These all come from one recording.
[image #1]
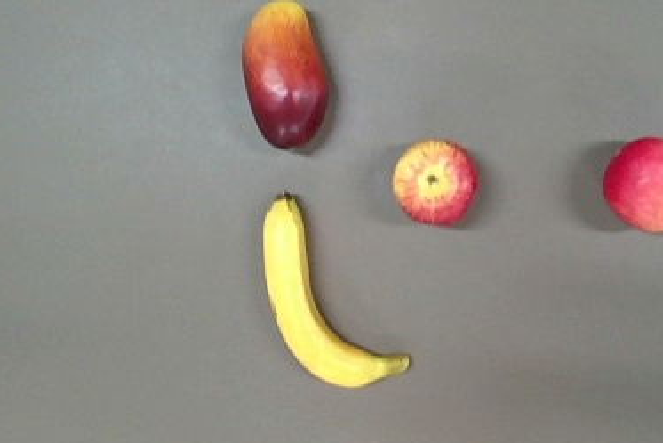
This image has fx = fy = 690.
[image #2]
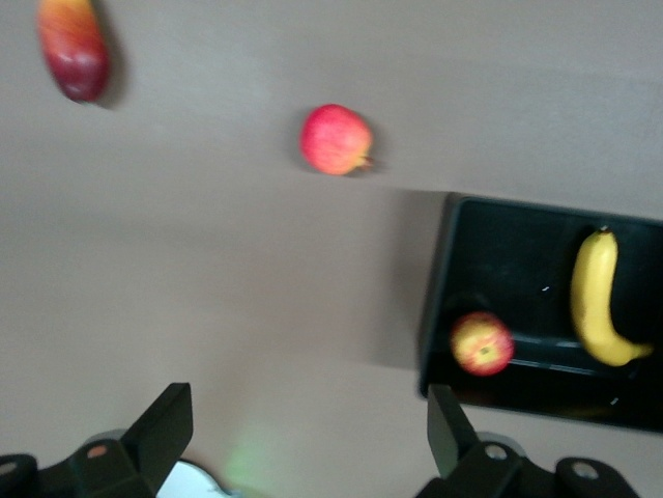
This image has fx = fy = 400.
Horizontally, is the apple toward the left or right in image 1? Right.
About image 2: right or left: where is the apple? Right.
